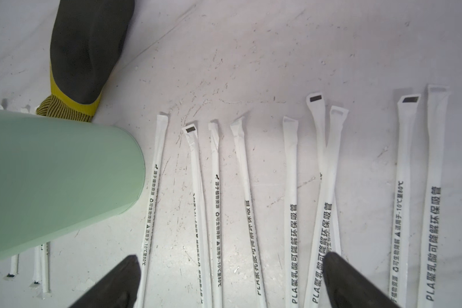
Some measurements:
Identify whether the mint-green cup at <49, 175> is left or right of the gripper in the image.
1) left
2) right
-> 1
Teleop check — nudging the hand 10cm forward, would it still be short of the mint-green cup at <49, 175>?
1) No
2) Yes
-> 1
